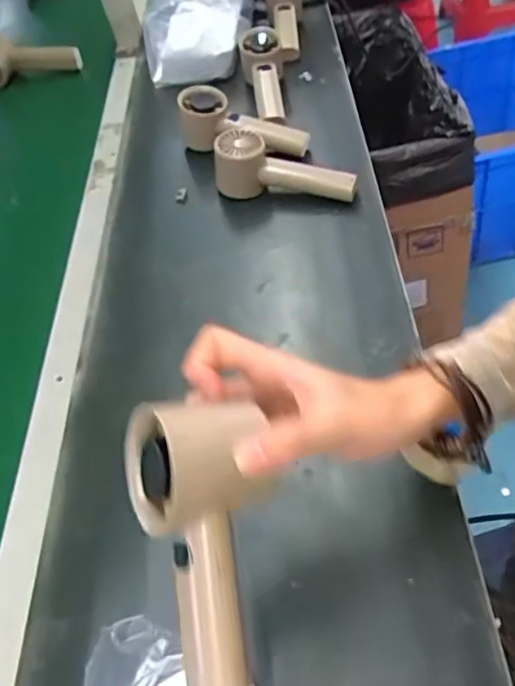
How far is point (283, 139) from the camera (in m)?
0.696
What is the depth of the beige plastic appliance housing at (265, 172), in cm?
67.8
